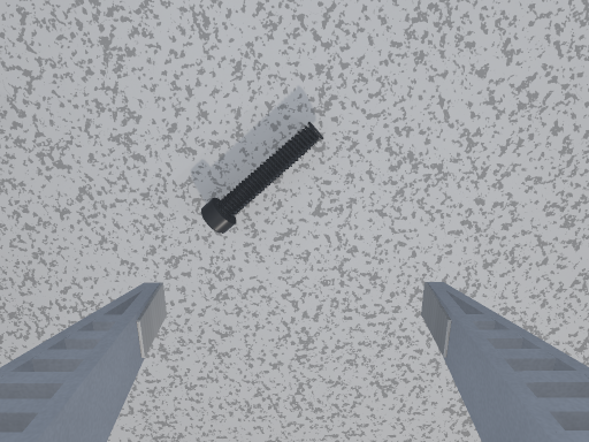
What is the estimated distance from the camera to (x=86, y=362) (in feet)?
0.302

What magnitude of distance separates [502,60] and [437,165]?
5.0cm

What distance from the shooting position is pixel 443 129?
192 mm

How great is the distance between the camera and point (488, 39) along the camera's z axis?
18.0 cm

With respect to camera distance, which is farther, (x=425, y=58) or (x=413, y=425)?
(x=413, y=425)

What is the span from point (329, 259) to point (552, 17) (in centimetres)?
13.9

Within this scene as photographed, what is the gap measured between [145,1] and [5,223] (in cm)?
12.4

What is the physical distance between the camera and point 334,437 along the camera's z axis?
25.0 cm

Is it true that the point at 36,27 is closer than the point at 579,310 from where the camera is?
Yes

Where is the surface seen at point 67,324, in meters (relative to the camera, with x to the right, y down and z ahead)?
(-0.119, 0.054, 0.227)

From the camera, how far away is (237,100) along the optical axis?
7.46 inches

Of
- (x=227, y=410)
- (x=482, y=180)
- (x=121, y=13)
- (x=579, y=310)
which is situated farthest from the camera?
(x=227, y=410)

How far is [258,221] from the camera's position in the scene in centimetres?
20.8

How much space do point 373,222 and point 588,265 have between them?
0.355ft

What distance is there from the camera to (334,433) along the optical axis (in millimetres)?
249

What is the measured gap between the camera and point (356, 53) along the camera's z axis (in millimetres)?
183

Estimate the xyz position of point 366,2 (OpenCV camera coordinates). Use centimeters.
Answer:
(2.9, -8.8, 17.6)
